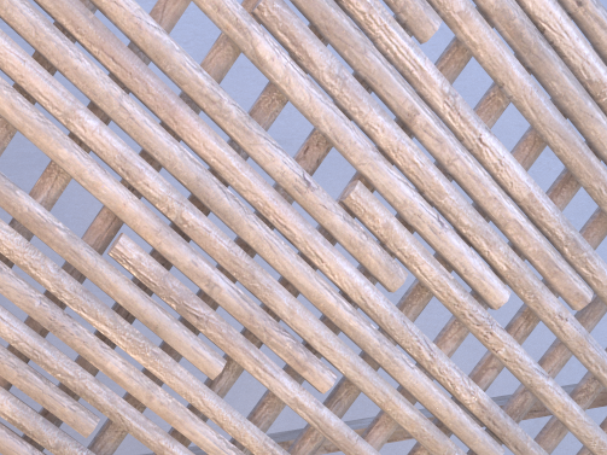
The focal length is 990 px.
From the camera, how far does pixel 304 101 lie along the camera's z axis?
1359mm

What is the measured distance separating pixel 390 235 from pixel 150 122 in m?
0.33

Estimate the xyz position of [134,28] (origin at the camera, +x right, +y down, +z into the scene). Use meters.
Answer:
(-0.19, -0.20, 1.29)

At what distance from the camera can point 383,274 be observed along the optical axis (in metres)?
1.39

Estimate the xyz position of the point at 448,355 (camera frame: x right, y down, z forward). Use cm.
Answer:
(21, 17, 149)

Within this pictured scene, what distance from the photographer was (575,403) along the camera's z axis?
1497 mm

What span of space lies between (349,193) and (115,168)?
295mm

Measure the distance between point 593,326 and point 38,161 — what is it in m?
1.49

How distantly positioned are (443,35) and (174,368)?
1.66 m

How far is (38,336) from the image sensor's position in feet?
4.11

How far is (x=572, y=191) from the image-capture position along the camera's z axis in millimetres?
1548

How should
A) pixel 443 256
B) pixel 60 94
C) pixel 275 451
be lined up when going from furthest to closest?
pixel 443 256
pixel 275 451
pixel 60 94

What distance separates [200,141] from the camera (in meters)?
1.32

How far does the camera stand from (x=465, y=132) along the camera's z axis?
4.69ft

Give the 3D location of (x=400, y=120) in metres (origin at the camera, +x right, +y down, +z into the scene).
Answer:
(0.12, -0.12, 1.42)

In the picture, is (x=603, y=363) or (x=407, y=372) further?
(x=603, y=363)

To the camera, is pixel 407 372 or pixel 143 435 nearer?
pixel 143 435

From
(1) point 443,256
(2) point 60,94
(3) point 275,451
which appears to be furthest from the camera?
(1) point 443,256

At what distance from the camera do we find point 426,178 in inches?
55.5

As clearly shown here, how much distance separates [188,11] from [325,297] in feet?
4.67

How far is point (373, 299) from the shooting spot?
4.55ft

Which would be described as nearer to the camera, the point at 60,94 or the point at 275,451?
the point at 60,94

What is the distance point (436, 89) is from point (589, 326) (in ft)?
1.38
